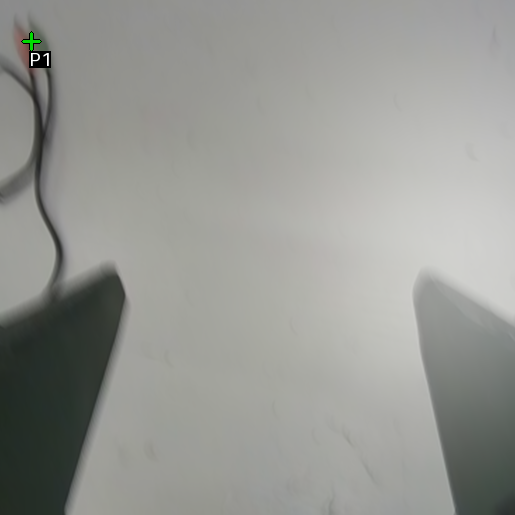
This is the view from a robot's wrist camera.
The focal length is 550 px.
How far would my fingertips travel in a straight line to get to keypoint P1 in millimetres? ~340 mm.
